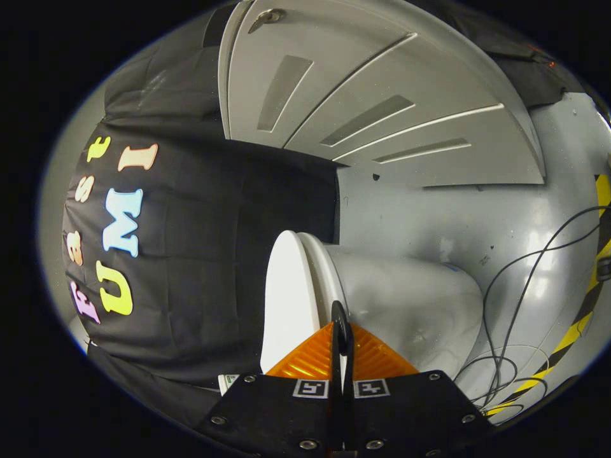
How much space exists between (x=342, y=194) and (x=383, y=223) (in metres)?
0.356

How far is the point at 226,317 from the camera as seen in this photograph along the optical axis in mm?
867

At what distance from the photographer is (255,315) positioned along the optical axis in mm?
908

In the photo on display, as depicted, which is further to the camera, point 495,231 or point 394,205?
point 394,205

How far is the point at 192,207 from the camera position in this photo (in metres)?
0.890

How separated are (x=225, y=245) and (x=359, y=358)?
3.014ft

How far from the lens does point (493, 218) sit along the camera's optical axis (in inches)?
11.46

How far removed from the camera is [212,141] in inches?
36.64

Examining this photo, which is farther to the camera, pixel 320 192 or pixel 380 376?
pixel 320 192

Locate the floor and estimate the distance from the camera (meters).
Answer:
(499, 209), 0.277 meters

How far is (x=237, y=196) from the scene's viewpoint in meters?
0.955

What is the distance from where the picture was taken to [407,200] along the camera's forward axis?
0.553 metres

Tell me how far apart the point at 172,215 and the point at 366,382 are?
105.0 centimetres

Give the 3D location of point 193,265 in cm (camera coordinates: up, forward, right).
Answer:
(-18.4, 86.5, -52.9)

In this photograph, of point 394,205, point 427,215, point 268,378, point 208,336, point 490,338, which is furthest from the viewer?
point 208,336

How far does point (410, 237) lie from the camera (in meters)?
0.541

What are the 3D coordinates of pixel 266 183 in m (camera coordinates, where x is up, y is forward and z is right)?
(0.256, 1.001, -0.199)

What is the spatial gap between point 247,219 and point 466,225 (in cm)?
86.8
